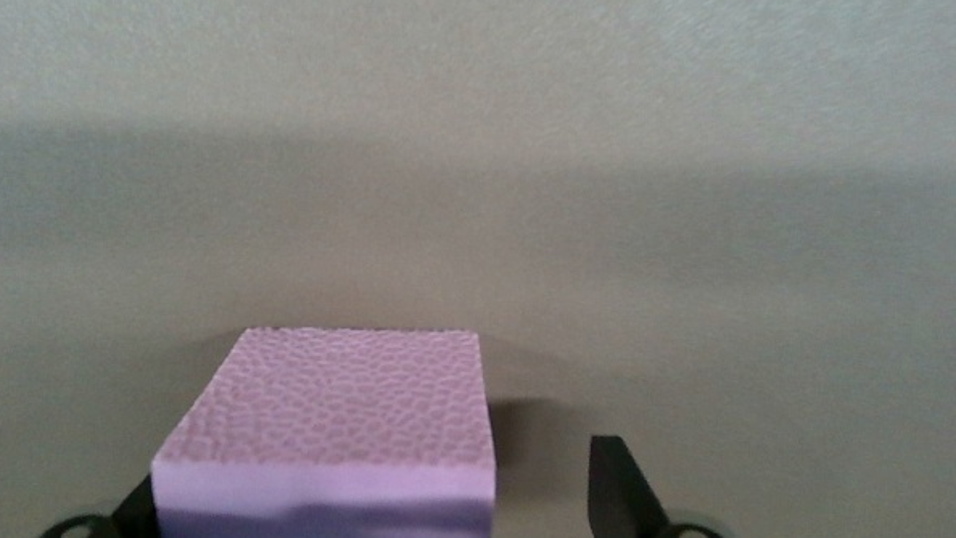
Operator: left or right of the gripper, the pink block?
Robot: Left.
